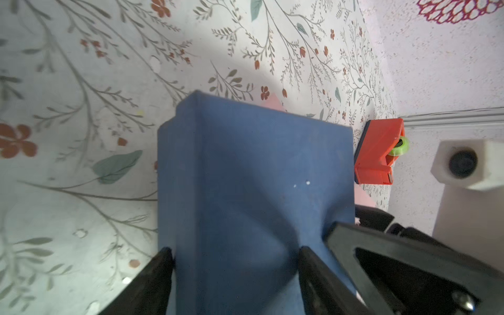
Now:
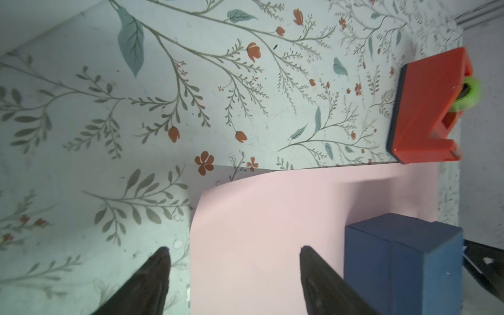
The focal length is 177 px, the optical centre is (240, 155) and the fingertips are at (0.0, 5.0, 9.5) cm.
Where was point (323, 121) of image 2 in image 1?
[323, 119]
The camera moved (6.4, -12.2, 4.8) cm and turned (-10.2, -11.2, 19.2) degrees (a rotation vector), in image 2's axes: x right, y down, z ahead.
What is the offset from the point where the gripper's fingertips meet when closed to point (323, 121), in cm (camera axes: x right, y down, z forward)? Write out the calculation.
Same point in image 1: (323, 119)
Lens distortion: small
With the camera's turn undone = (323, 119) rotated by (10.2, 11.2, -19.2) degrees = (351, 41)
Parallax in y = 41 − 121 = -80 px
Pixels from centre = 41 − 155 = -114 px
Depth = (focal length × move down − pixels from centre × move ahead) / parallax = (177 × (-12.2) − (-114) × 4.8) / (-80) = (-2159.4 − (-547.2)) / (-80) = -1612.2 / (-80) = 20.2 cm
Right of the camera ≈ 9.5 cm
Down from the camera ≈ -3.7 cm
Offset = (right, down, depth) − fingertips = (9.5, -3.7, 20.2) − (0.0, 5.0, 9.5) = (9.5, -8.7, 10.7) cm
If I closed now, would that point be between the fingertips? no
